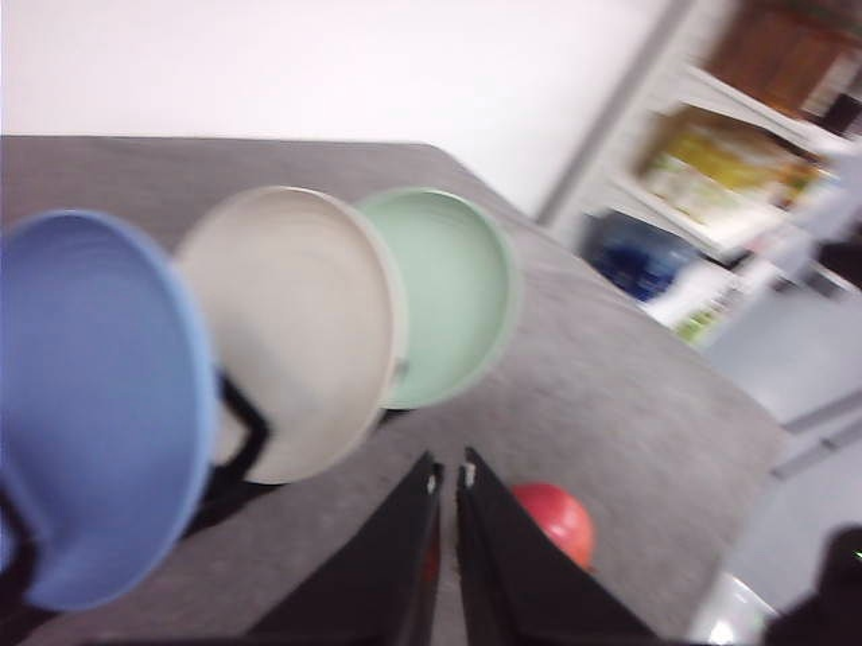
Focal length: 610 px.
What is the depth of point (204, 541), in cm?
40.6
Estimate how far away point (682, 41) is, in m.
1.498
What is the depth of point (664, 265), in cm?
184.0
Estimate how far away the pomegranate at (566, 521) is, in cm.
44.7
